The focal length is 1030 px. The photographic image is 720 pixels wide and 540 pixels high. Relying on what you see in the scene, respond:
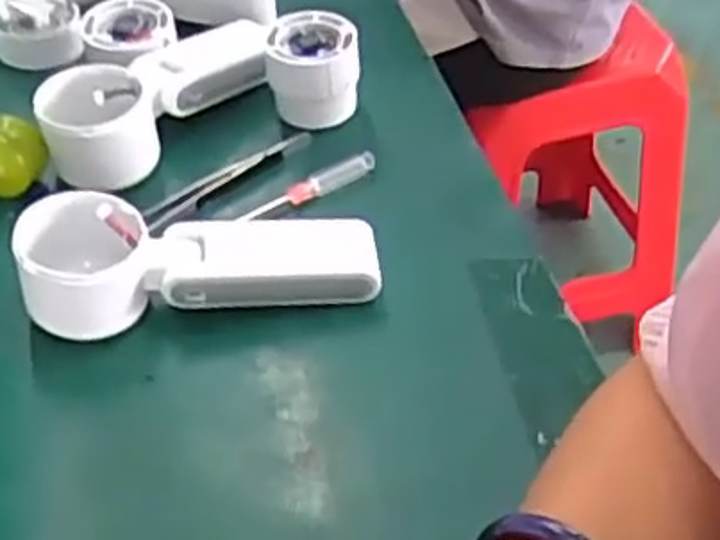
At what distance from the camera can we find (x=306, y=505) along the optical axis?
1.446ft

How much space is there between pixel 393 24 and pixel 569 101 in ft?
1.519

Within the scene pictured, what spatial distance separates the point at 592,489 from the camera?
37.8cm

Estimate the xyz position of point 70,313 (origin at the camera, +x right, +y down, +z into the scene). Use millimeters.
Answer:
(-133, 21, 493)

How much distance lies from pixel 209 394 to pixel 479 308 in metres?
0.139

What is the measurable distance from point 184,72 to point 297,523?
0.289 m

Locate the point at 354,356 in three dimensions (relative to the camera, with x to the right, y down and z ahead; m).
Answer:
(-0.002, 0.042, 0.503)

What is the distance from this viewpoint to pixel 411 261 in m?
0.544

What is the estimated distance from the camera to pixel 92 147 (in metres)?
0.566

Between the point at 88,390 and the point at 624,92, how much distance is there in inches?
32.12

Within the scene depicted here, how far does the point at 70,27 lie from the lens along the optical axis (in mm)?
676

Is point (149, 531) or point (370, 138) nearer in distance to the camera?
point (149, 531)

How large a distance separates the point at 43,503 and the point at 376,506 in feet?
0.462

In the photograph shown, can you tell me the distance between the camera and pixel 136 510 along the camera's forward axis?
442 millimetres

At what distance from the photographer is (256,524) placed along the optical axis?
0.435 meters

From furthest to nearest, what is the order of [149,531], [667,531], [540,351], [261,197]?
[261,197]
[540,351]
[149,531]
[667,531]

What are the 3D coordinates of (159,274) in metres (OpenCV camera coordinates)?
(-0.095, 0.003, 0.505)

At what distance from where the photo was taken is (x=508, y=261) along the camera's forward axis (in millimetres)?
539

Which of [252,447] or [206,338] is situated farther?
[206,338]

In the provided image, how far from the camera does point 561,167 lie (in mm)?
1634

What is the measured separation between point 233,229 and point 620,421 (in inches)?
8.72

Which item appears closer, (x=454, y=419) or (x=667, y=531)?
(x=667, y=531)

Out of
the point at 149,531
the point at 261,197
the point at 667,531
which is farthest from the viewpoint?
the point at 261,197
